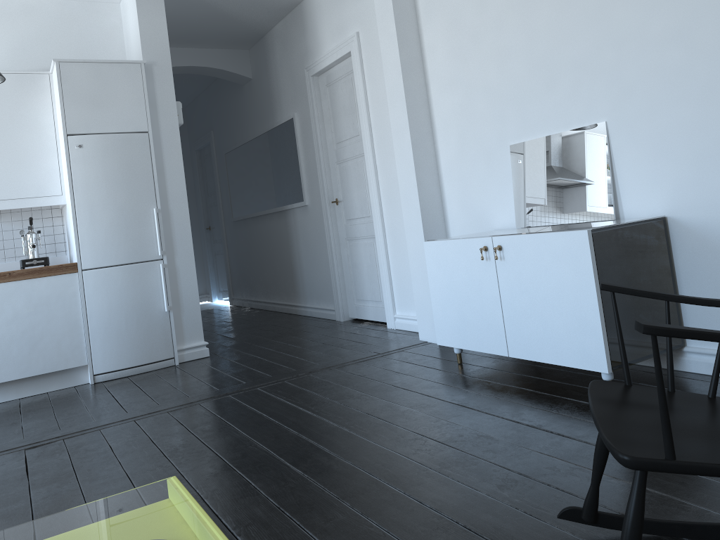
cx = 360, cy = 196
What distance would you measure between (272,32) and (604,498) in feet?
19.0

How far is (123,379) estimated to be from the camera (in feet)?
14.6

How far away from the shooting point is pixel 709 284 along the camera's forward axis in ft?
9.12

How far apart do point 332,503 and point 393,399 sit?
43.5 inches

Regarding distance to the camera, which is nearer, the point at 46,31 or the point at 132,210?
the point at 132,210

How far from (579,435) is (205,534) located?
22.5 feet

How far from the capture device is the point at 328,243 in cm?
594

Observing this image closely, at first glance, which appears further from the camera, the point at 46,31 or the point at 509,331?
the point at 46,31

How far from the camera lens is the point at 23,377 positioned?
4228mm

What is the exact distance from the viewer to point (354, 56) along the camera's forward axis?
5193 mm

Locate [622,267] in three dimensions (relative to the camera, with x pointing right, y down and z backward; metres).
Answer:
(3.81, 1.04, -8.98)

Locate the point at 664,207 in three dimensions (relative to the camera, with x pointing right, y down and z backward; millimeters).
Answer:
(1443, 52, -2932)

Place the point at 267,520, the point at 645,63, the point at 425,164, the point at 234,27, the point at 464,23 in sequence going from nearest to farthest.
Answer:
1. the point at 267,520
2. the point at 645,63
3. the point at 464,23
4. the point at 425,164
5. the point at 234,27

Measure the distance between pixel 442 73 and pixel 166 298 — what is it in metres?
2.64

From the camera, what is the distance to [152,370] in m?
4.63

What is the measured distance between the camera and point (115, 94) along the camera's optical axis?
4716 mm

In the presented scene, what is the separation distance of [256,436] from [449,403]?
0.89 metres

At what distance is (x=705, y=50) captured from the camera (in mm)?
2699

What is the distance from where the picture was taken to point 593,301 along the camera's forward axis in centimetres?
265

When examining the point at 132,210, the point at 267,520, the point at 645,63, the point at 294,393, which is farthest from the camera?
the point at 132,210

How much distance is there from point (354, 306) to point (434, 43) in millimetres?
2612

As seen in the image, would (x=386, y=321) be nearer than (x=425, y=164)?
No

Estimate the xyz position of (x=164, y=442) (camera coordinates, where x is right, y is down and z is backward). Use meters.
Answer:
(-0.90, 1.14, -2.86)
